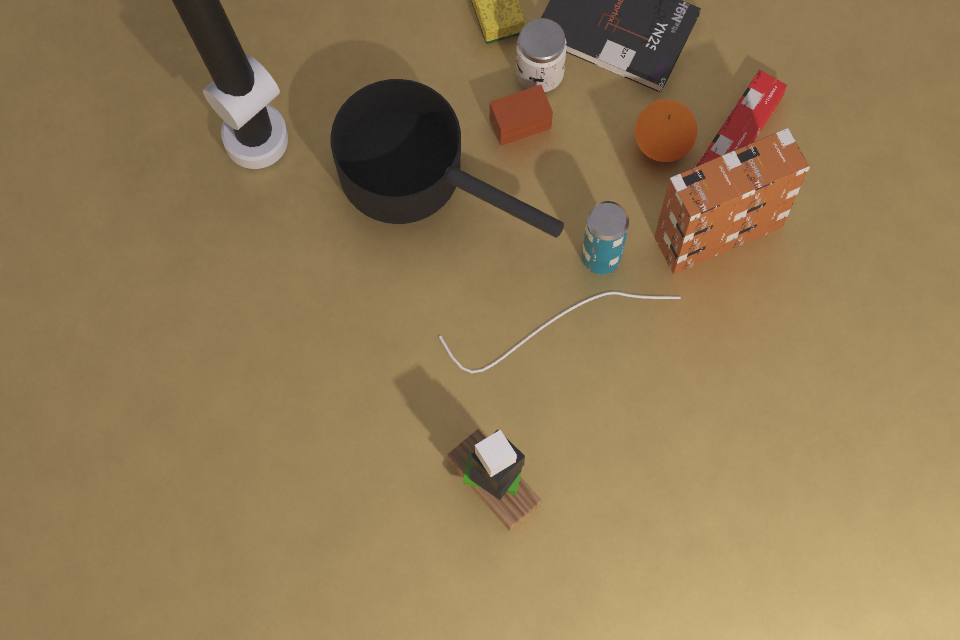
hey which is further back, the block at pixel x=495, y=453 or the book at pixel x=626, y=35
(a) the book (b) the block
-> a
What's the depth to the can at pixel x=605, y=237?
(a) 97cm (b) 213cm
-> b
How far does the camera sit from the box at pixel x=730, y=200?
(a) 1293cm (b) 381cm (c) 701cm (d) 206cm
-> d
